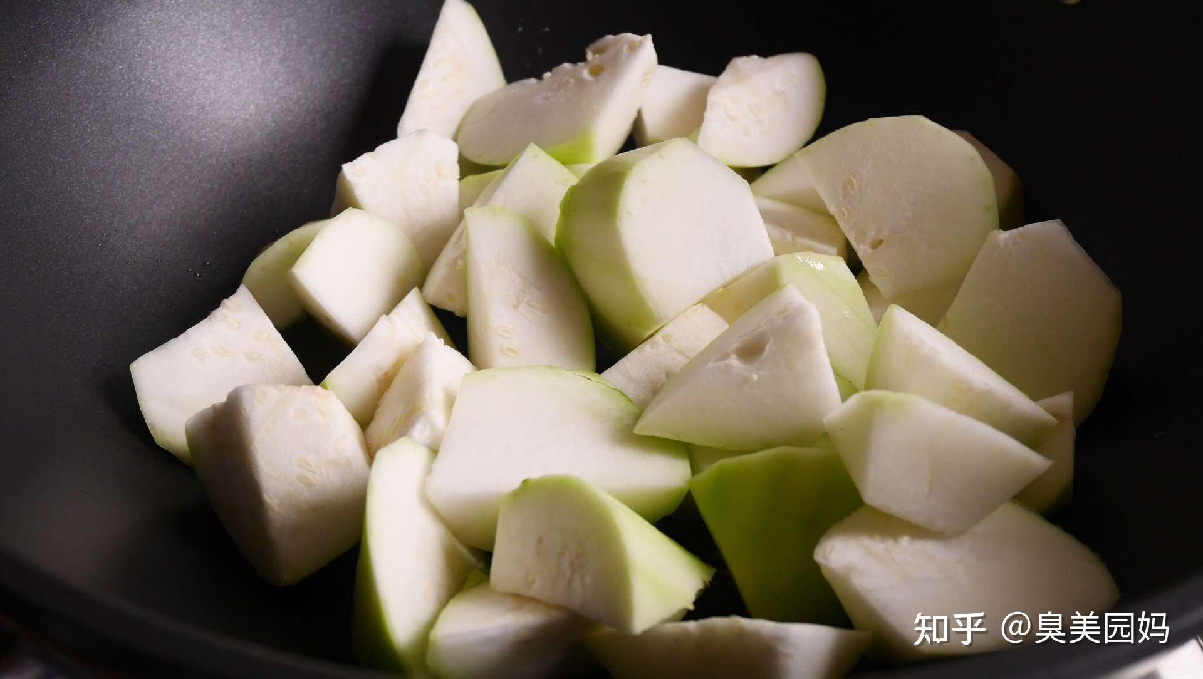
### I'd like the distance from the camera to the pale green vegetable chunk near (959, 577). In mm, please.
262 mm

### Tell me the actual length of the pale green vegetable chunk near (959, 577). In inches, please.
2 in

